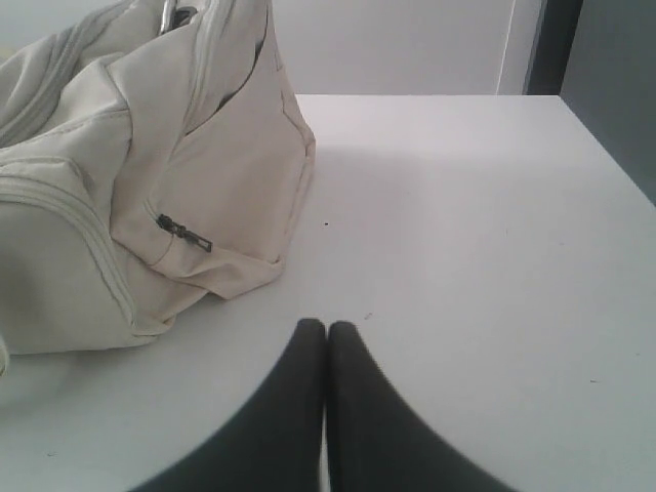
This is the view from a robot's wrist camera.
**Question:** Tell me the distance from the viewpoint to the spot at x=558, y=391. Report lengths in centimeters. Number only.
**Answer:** 28.9

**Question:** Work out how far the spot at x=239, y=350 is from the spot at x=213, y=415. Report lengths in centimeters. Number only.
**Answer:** 5.0

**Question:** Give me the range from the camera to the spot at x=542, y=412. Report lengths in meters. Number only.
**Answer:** 0.278

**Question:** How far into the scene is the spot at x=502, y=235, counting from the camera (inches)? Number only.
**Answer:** 16.5

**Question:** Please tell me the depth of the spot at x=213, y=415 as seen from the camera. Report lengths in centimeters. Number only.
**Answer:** 28.8

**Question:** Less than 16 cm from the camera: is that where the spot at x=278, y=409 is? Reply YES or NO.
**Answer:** YES

